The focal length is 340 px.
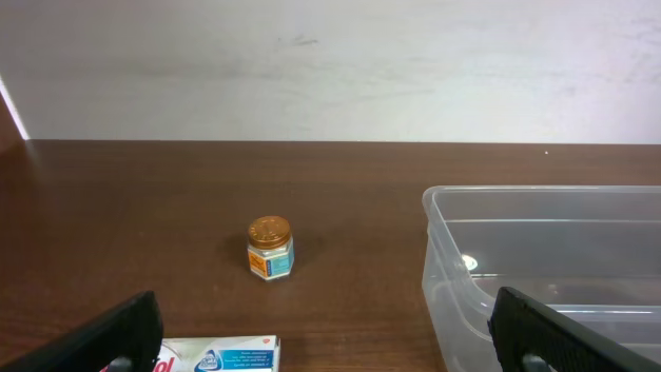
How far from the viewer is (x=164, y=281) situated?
1.094ft

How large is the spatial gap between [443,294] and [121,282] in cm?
29.9

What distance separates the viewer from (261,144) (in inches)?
24.48

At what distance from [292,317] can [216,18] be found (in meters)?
0.472

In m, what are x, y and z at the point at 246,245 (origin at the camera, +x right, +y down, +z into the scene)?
(-0.094, 0.066, 0.382)

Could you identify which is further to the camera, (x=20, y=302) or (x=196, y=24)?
(x=196, y=24)

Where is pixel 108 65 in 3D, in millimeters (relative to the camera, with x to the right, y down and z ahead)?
(-374, -202, 570)

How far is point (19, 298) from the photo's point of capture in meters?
0.314

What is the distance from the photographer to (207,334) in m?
0.283

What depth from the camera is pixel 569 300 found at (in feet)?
1.012

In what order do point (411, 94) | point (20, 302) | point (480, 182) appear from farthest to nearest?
point (411, 94) → point (480, 182) → point (20, 302)

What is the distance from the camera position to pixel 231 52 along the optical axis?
562 millimetres

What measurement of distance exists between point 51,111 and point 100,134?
0.086m

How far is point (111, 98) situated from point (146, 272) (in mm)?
402

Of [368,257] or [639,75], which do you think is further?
[639,75]

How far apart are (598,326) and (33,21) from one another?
0.787 metres

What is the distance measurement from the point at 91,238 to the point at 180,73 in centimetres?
31.5

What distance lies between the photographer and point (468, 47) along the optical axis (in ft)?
1.840

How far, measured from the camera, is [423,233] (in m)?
0.404

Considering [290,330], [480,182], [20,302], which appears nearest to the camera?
[290,330]

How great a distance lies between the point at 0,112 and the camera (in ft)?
1.898

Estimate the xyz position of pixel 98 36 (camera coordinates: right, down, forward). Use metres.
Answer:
(-0.374, -0.242, 0.547)

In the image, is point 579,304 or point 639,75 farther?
point 639,75
